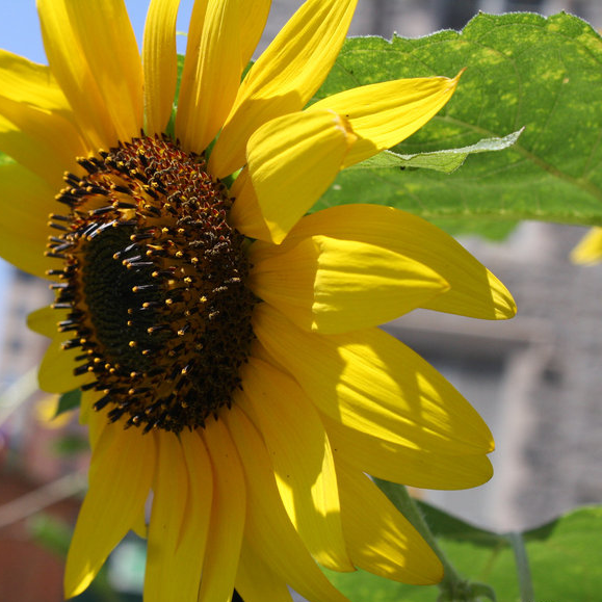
**Please compute the straight-line distance between the dark brown disc floret seen at (153, 285) and the yellow petal seen at (219, 543).
(a) 1.5 inches
(b) 2.7 inches**
b

**What is the longest measurement of the dark brown disc floret seen at (153, 285)?
(a) 2.9 inches
(b) 4.5 inches**
a

**Work out how far the yellow petal seen at (219, 543) is from the camera's viewpoint.
(a) 11.4 inches
(b) 17.8 inches
(c) 7.3 inches**
a

